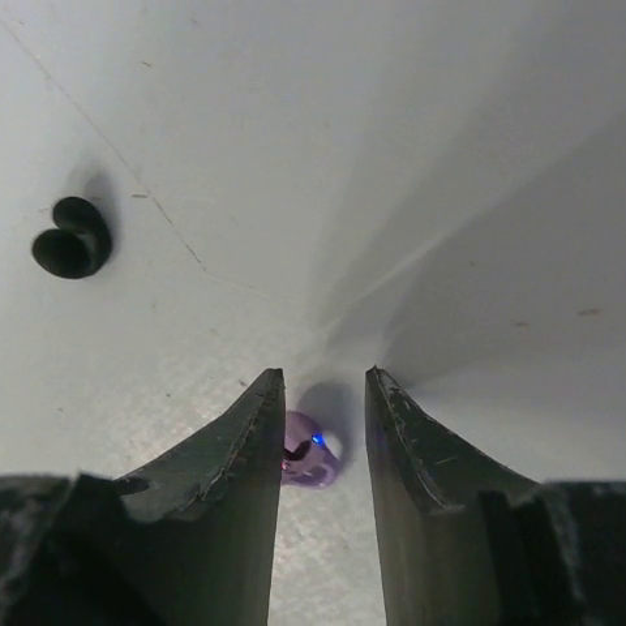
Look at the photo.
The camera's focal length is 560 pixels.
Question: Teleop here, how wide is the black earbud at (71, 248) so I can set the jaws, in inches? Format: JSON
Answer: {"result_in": 0.8}

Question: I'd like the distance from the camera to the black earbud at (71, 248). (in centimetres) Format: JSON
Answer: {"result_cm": 17.7}

